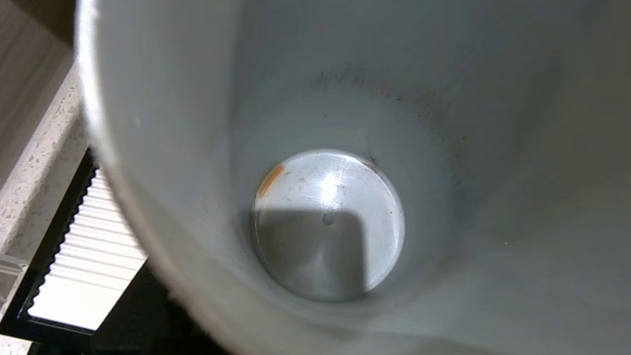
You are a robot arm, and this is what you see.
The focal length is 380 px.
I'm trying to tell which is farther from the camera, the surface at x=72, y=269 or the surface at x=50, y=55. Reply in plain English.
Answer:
The surface at x=50, y=55 is more distant.
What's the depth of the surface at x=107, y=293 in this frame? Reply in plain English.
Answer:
Somewhere near 17.2cm.
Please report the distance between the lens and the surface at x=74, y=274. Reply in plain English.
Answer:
Around 17.6cm.
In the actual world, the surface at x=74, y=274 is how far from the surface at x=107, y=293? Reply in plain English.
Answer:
Around 2.0cm, point to point.
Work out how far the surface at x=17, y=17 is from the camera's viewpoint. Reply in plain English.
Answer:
21.6cm from the camera.
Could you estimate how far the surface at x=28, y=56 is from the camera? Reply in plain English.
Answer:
It's roughly 22.6cm from the lens.
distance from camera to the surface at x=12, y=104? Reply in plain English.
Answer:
Depth: 22.1cm.
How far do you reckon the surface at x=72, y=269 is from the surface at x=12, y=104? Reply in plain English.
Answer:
Approximately 11.7cm.
